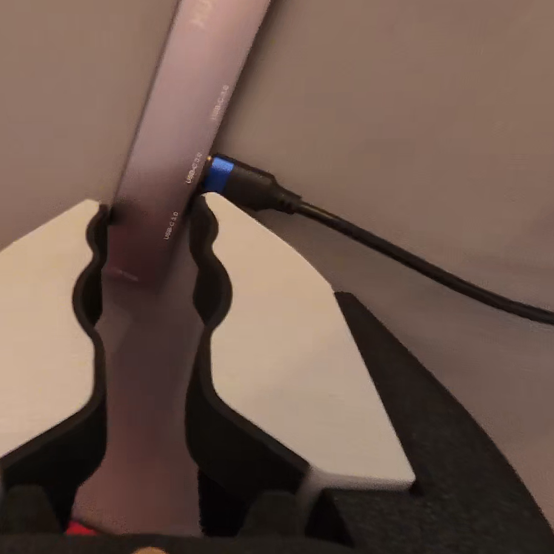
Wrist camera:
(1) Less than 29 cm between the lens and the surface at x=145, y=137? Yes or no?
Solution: yes
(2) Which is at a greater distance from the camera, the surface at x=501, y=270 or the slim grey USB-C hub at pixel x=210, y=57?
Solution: the surface at x=501, y=270
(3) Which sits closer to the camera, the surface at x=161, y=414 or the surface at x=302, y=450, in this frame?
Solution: the surface at x=302, y=450
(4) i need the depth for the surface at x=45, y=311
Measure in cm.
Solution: 8.1 cm
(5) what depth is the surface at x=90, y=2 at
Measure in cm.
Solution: 11.2 cm
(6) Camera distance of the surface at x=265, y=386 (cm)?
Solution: 7.8 cm
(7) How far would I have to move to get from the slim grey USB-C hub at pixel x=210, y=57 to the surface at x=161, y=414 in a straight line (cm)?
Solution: 12.7 cm
